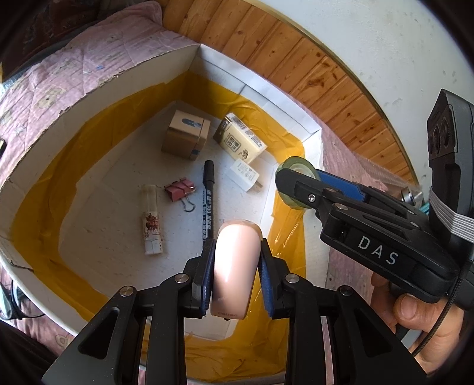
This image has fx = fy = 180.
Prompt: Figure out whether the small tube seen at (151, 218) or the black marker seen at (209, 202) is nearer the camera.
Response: The small tube

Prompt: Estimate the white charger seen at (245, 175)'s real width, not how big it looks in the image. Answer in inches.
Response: Approximately 1.3 inches

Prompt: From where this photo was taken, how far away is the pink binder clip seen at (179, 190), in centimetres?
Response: Approximately 21.1 centimetres

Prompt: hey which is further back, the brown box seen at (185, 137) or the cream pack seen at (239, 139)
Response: The cream pack

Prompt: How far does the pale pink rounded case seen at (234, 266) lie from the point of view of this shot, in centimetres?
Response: Approximately 8.5 centimetres

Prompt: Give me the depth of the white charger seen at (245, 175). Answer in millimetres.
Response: Approximately 258 millimetres

